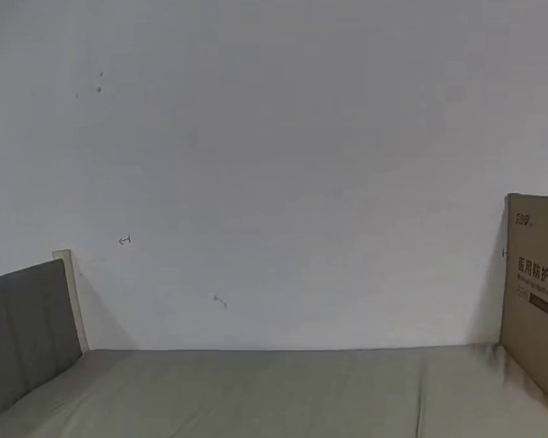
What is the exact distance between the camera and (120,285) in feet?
4.09

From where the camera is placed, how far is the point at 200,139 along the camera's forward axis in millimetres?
1162

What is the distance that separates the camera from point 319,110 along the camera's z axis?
1.09 m

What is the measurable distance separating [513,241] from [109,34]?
154.7 cm

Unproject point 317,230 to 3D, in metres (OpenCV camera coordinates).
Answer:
(0.131, 0.032, 1.108)

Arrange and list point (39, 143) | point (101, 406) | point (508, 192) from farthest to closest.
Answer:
point (39, 143), point (508, 192), point (101, 406)

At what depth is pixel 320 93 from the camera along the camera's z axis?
1.08m

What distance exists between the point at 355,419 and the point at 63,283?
1.10 meters

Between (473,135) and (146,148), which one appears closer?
(473,135)

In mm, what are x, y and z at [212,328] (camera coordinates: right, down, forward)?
(-212, 357, 1189)

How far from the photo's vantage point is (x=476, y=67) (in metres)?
0.98

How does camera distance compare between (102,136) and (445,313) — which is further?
(102,136)

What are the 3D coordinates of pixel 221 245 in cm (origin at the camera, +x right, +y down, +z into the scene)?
(-16.6, 8.1, 116.6)

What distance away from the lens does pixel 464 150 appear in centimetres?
101.0

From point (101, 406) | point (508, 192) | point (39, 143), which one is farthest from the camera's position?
point (39, 143)

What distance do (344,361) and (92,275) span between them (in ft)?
3.10

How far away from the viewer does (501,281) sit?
1004mm

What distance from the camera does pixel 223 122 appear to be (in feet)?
3.76

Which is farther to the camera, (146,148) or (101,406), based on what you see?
(146,148)

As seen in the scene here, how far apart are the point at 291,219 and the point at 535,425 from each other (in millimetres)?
861

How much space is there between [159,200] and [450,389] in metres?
1.04

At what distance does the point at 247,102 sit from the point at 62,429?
1.03 metres

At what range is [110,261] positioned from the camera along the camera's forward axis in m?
1.25
